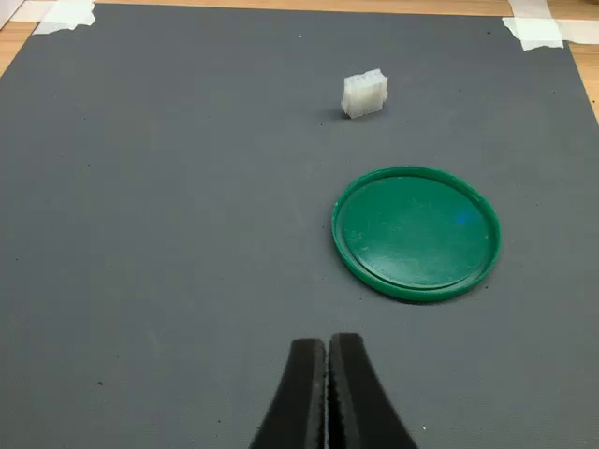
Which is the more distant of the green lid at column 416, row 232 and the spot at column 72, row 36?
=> The spot at column 72, row 36.
